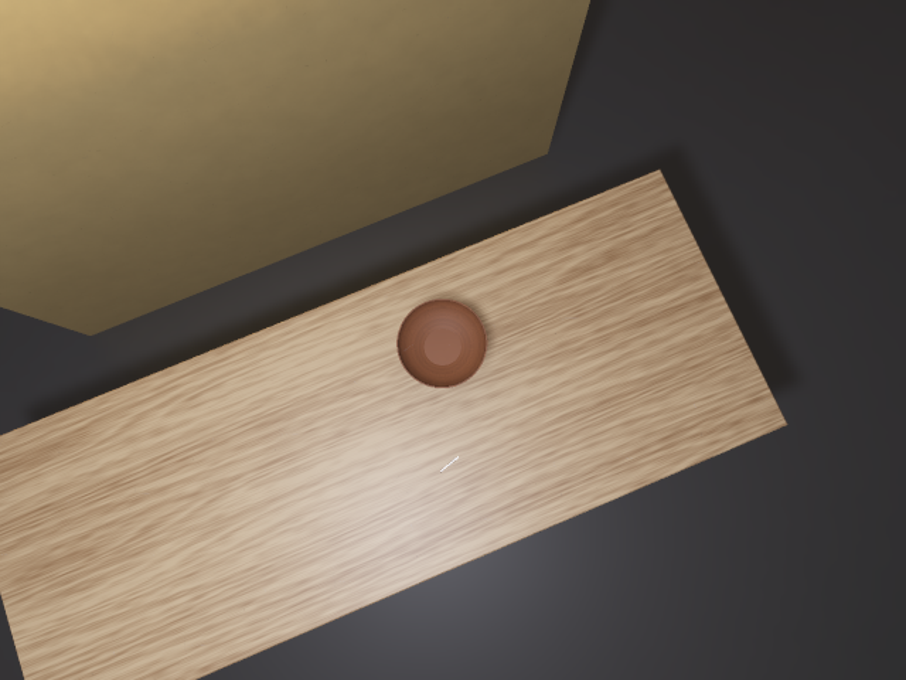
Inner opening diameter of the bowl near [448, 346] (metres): 0.153
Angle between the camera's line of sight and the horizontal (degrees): 80
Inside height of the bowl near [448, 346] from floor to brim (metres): 0.043
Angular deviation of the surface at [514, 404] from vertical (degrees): 90
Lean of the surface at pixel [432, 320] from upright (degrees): 60
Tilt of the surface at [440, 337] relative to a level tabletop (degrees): 0
